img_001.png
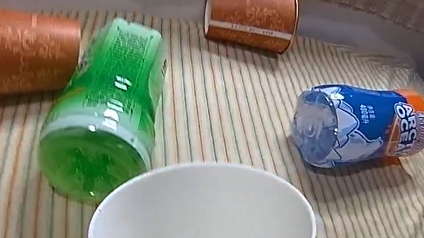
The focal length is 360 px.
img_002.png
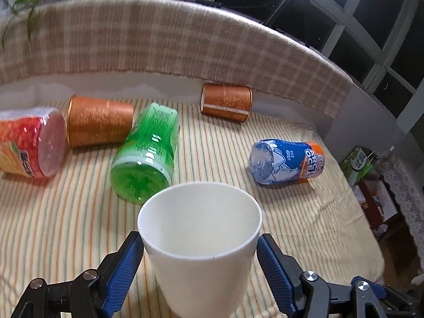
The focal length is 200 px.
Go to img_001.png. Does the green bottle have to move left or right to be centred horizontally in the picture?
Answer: right
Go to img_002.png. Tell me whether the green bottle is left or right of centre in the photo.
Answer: left
